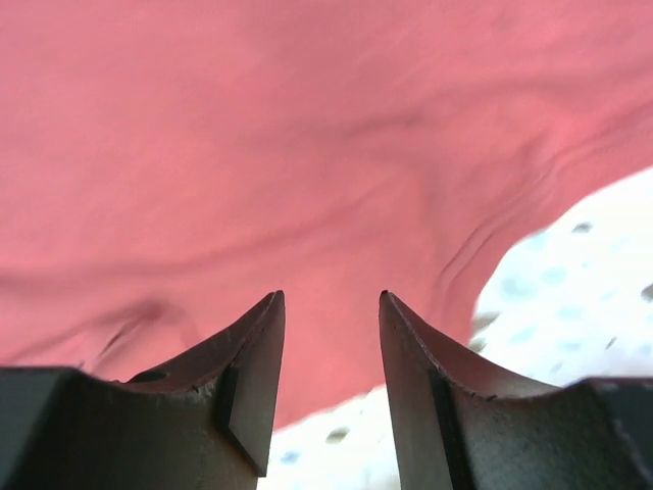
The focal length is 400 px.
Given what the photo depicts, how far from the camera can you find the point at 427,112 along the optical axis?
19.5cm

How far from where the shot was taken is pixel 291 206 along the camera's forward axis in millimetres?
221

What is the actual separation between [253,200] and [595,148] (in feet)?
0.583

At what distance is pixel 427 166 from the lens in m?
0.207

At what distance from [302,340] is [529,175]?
167 millimetres

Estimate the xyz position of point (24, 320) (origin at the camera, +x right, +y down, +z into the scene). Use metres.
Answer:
(-0.210, 0.047, 0.269)

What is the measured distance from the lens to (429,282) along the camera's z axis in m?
0.239

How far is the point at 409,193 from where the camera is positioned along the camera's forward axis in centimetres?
21.4

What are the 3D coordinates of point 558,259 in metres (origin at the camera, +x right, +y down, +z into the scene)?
(0.128, 0.005, 0.228)

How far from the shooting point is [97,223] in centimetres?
23.2

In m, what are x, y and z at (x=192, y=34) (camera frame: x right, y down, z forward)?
(-0.066, -0.100, 0.184)

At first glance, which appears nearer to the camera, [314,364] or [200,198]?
[200,198]

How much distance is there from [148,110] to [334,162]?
9.7 cm

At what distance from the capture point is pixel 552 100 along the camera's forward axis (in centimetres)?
18.9

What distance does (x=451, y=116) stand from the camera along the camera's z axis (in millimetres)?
195

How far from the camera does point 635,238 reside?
0.220m

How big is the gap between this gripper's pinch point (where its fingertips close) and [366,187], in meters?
0.085

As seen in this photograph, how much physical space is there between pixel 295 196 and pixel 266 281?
0.058 meters

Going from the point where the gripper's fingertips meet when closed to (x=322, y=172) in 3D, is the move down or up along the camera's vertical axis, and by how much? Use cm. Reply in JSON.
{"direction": "up", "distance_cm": 6.0}

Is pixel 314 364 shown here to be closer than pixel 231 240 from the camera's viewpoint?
No

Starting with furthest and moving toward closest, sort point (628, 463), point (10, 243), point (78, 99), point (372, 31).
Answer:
point (10, 243) > point (78, 99) > point (372, 31) > point (628, 463)

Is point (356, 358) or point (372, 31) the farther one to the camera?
point (356, 358)

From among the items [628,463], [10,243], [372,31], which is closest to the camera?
[628,463]

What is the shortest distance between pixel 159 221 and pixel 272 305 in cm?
13.8

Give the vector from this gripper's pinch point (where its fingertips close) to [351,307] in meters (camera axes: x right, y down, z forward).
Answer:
(0.012, 0.017, 0.101)

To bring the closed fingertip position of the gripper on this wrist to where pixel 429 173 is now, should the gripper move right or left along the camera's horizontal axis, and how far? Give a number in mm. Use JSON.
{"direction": "right", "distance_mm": 50}

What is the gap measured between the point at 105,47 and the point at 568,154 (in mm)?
232
